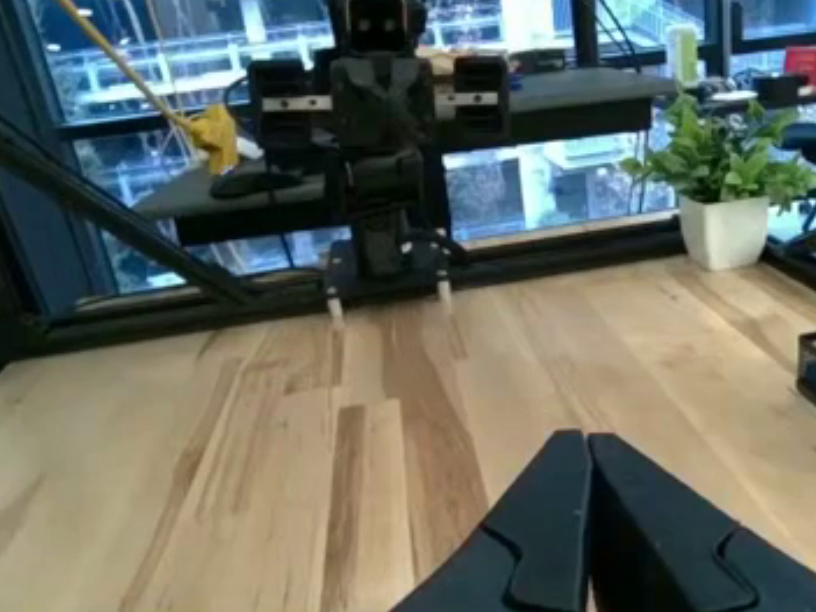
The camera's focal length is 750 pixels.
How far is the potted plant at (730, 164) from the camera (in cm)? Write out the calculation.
Actual span ≈ 13.2 cm
Edges: (681, 219), (778, 112)
Apparent span = √((778 − 681)² + (219 − 112)²) = 144 px
Distance from the camera = focal length × actual span ÷ apparent span = 750 × 13.2 ÷ 144 = 68.8 cm
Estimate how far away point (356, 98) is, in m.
0.544
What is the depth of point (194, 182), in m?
1.117
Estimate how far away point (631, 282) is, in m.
0.724
